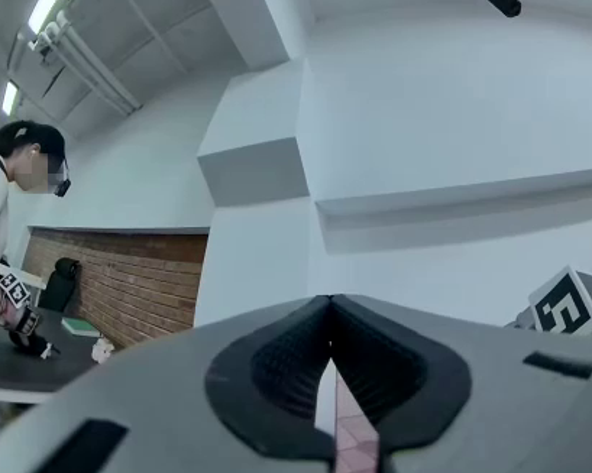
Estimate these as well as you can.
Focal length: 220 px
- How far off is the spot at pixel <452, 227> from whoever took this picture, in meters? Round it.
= 0.67
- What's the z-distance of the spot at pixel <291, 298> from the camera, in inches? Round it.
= 25
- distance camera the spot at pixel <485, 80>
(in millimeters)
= 594
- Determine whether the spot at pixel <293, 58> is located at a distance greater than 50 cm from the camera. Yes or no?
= Yes
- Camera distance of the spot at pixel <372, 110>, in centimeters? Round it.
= 77
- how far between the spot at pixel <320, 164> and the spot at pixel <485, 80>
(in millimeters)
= 875
